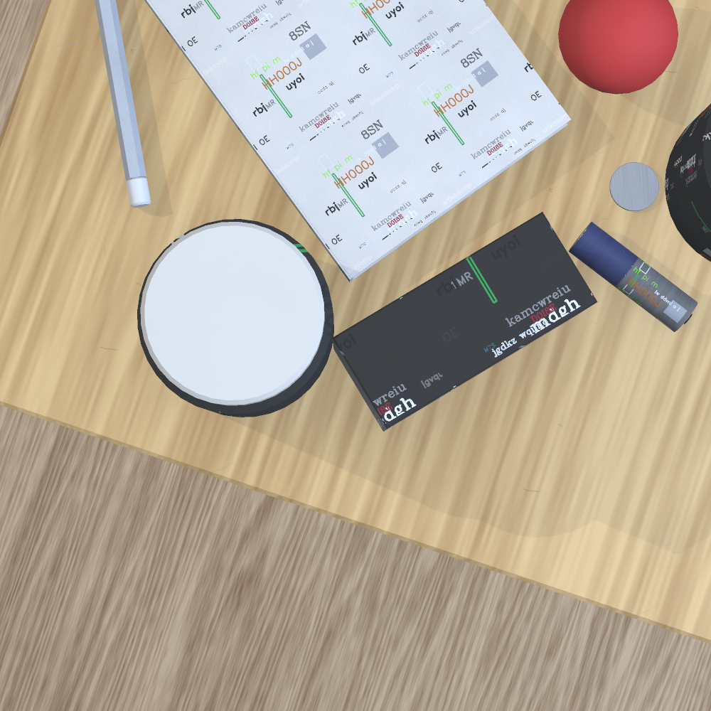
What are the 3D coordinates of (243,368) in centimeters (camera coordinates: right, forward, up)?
(-4.9, 81.9, -0.6)

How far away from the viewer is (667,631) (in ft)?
5.07

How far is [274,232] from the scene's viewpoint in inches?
32.43

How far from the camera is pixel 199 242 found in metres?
0.82

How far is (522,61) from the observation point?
90.9cm

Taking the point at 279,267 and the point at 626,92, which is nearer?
the point at 279,267

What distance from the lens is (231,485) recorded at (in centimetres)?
154.9

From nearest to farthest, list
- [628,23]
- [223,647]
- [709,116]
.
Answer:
[709,116] → [628,23] → [223,647]

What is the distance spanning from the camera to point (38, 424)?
5.092ft

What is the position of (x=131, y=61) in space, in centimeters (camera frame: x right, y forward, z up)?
(-11.1, 92.4, 14.5)

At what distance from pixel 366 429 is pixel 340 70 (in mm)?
175

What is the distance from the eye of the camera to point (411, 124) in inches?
35.73

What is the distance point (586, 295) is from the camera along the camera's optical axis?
2.710 ft

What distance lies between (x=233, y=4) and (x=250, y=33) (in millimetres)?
16

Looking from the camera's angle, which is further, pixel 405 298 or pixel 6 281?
pixel 6 281

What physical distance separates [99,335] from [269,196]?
0.11 meters

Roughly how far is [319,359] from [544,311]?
0.10m
